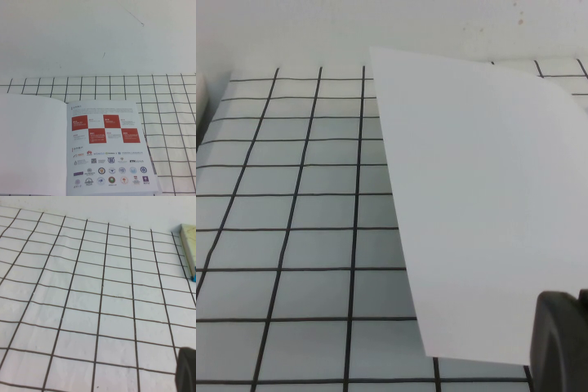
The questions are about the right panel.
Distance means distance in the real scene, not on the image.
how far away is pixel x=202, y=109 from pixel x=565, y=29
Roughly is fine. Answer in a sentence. My estimate is 41 centimeters.
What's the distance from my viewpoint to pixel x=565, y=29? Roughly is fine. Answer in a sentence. I'd estimate 56 centimeters.
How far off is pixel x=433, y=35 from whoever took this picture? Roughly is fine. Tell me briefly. About 55 centimeters.
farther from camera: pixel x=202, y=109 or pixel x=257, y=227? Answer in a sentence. Pixel x=202, y=109 is deeper.
